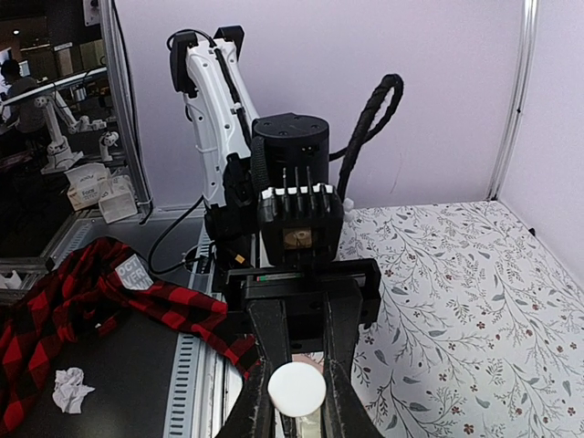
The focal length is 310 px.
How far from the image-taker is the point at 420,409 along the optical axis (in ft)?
1.15

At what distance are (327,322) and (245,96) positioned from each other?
27.8 centimetres

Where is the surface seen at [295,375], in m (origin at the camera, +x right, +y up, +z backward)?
(0.001, -0.042, -0.076)

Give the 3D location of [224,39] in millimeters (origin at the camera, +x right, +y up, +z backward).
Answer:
(-91, 235, -362)

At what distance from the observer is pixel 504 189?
80.6 centimetres

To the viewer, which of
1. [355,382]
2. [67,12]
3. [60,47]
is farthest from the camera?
[60,47]

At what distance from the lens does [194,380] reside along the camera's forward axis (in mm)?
398

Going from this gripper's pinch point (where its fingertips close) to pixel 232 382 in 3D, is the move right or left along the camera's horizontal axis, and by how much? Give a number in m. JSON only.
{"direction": "left", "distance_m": 0.089}

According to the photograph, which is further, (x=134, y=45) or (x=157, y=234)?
(x=157, y=234)

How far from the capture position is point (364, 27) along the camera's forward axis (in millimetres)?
588

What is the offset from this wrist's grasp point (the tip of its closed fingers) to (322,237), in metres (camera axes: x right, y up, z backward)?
(0.011, 0.043, -0.042)

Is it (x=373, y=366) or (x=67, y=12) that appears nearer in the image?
(x=373, y=366)

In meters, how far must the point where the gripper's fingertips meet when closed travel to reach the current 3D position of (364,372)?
0.38

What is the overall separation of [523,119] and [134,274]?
1.02m

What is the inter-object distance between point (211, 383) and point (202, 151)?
35.1cm

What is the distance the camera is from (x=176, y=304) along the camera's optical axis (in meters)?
0.47

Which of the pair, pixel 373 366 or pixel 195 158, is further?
pixel 195 158

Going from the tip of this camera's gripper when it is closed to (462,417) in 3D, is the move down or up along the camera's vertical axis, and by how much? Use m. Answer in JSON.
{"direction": "down", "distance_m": 0.230}

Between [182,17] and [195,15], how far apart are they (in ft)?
0.09

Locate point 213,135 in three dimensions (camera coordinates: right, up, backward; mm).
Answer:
(-119, 120, -440)

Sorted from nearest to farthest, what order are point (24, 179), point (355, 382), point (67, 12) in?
1. point (355, 382)
2. point (67, 12)
3. point (24, 179)

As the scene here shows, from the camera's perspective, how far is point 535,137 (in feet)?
2.12

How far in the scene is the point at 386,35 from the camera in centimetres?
59.9

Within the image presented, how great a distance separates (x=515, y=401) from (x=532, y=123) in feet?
2.28

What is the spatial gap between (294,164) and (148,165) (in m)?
0.63

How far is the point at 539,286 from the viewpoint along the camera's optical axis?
1.676ft

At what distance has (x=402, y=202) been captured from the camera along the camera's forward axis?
0.86 m
